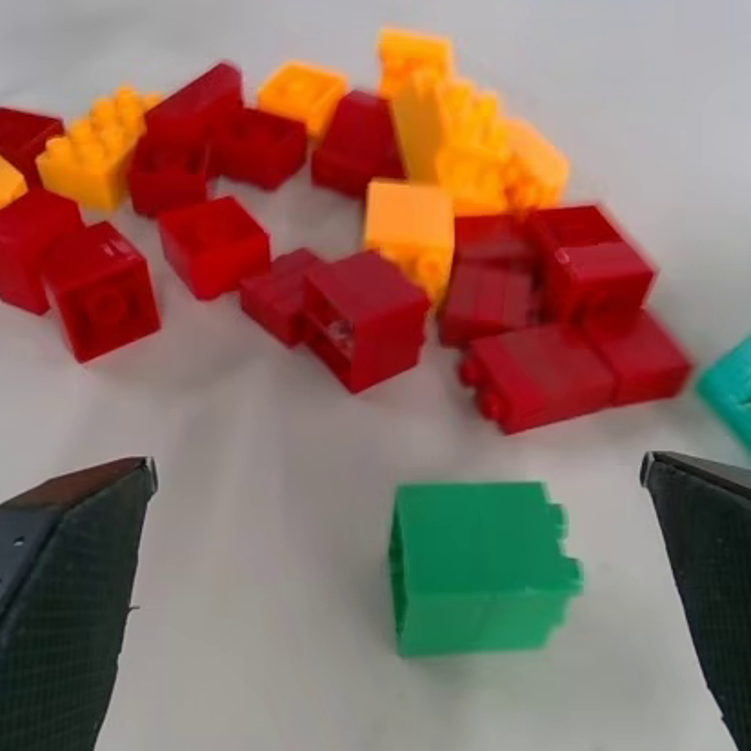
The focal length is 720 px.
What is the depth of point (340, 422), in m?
0.229
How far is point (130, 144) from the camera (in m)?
0.298
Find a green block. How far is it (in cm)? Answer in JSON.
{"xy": [482, 577], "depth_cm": 16.0}
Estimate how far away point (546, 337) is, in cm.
24.0
